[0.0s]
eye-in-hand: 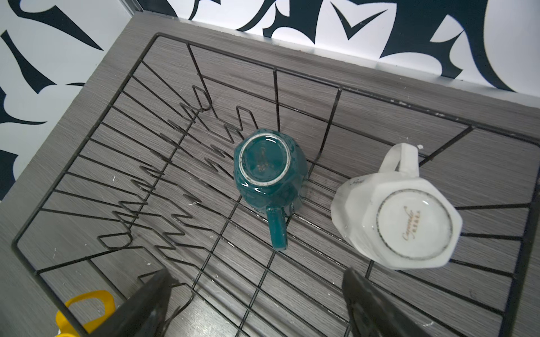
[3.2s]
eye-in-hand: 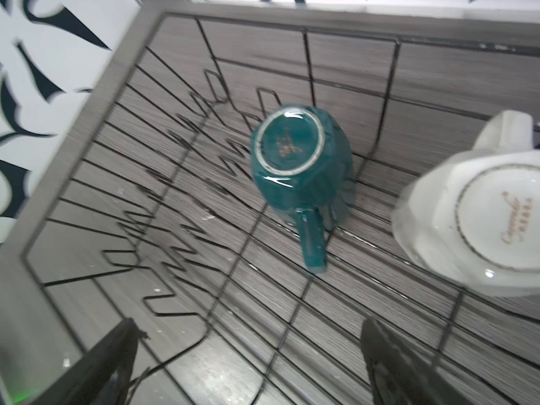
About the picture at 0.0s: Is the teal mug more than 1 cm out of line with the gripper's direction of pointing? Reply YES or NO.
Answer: YES
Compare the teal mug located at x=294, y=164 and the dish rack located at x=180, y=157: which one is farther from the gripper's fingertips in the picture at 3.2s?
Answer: the dish rack
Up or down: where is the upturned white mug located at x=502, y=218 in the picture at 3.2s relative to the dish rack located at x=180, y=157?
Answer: down
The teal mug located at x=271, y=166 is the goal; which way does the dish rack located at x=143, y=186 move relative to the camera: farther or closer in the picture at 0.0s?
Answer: closer
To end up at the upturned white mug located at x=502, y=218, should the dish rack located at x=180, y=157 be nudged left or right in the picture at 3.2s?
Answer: right
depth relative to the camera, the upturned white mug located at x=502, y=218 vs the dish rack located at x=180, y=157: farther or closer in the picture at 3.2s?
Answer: closer
